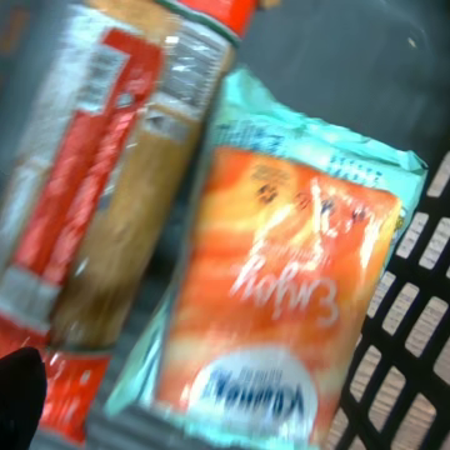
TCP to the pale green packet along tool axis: 2.5 inches.
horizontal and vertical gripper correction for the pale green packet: 0.1 inches to the right and 1.7 inches up.
